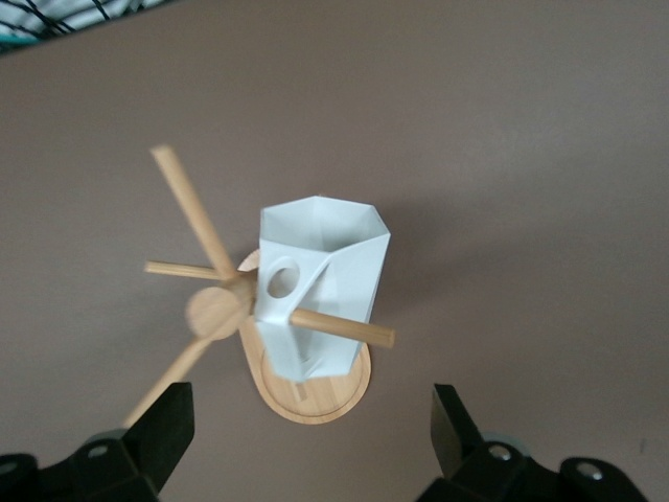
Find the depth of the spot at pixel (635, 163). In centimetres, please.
49 centimetres
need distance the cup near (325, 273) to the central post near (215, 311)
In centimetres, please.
6 centimetres
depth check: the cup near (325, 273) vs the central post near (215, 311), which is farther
the cup
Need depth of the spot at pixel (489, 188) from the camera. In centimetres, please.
48 centimetres
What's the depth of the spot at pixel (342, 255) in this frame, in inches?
9 inches
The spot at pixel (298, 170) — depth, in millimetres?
473 millimetres
